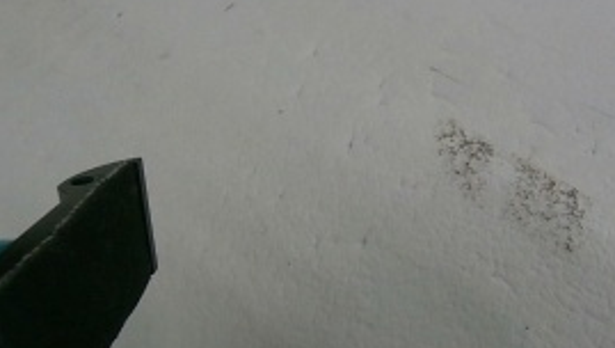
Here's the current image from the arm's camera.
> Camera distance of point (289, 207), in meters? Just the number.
0.152
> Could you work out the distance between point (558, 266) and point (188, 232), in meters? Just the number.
0.107
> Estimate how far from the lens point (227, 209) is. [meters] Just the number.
0.154
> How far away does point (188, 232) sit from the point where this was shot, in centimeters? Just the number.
15.1
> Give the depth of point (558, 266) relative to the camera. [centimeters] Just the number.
13.6
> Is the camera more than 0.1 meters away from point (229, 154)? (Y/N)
Y
